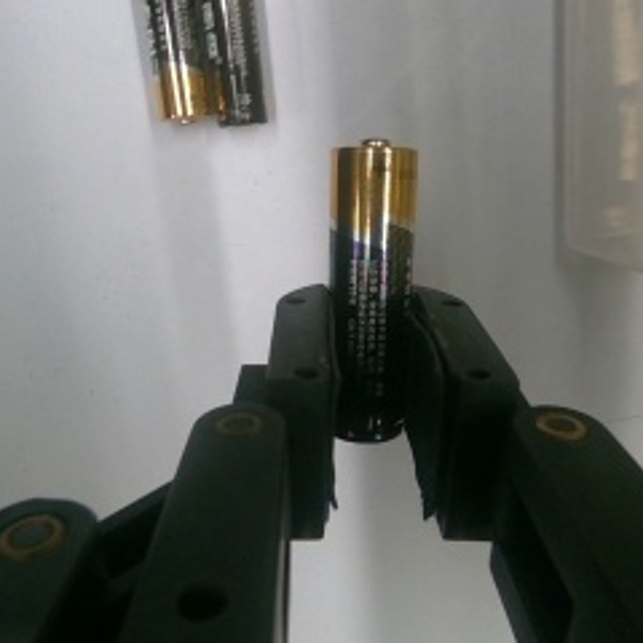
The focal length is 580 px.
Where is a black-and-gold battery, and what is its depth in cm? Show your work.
Pixel: (229, 76)
Edge pixels: (208, 64), (258, 59)
Span in the image = √((258 - 208)² + (64 - 59)²) = 50 px
Physical span ≈ 1.4 cm
Distance from the camera = focal length × physical span / span in the image = 580 × 1.4 / 50 = 16.2 cm
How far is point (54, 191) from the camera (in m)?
0.171
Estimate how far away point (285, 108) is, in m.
0.171
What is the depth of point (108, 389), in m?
0.188
